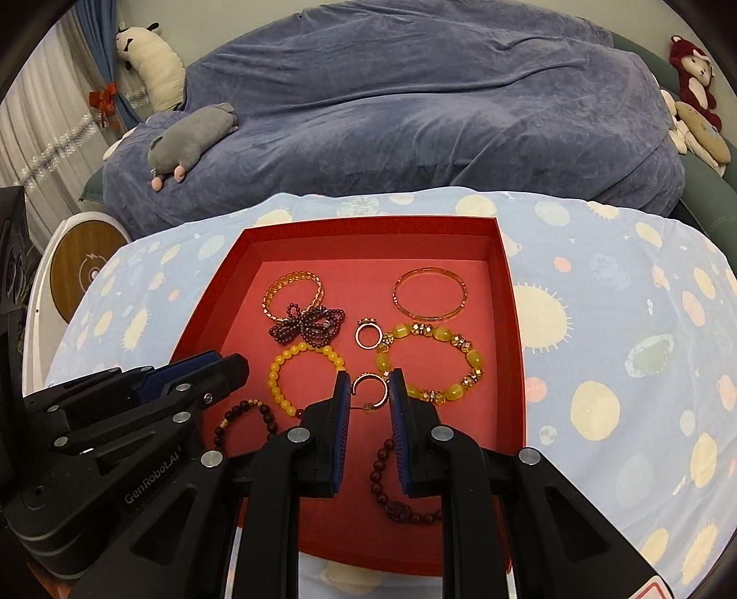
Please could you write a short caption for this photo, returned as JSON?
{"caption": "A gripper poised above an assortment of jewellery in a living room"}
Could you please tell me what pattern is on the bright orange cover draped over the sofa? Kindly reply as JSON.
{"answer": "The cover on the sofa isn't bright orange; it is a plain greyish blue with no printed pattern."}
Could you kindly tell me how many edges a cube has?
Twelve edges
Which sits in front relative to the camera, the tray at (x=514, y=323) or point (x=412, y=229)?
the tray at (x=514, y=323)
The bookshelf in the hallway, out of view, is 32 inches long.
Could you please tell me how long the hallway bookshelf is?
32 inches
Guess how far point (x=443, y=281) is from the lens.
approx. 24.0cm
dist point (x=578, y=355) to the tray at (x=514, y=323)?
approx. 8.5cm
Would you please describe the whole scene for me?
A black gripper reaches over an open box holding bracelets, rings and other jewellery. The box rests on a surface covered with a spotted cloth, and behind it is a draped sofa with plush toys and a curtain to the left.
